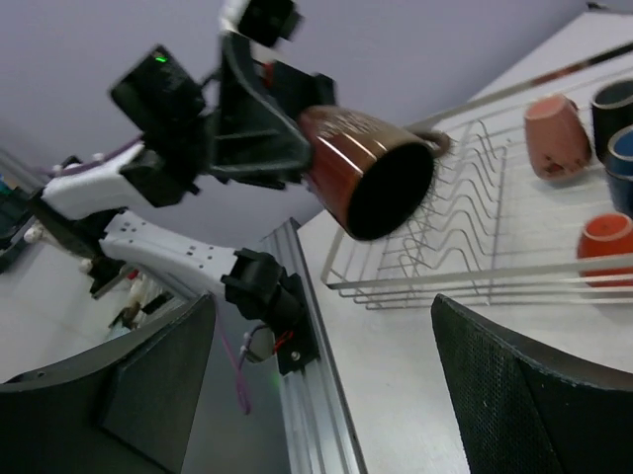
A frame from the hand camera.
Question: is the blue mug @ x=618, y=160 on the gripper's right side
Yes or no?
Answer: Yes

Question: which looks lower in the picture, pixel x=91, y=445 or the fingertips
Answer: Pixel x=91, y=445

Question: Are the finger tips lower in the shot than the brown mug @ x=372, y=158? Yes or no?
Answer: Yes

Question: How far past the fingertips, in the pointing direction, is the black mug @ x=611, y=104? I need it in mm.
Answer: 292 millimetres

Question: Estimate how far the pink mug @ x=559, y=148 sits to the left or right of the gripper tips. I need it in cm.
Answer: 27.8 centimetres right

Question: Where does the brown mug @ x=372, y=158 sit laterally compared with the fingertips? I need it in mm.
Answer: 26 millimetres right

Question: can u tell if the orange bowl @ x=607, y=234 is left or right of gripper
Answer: Right

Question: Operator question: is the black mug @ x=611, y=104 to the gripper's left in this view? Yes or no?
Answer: No

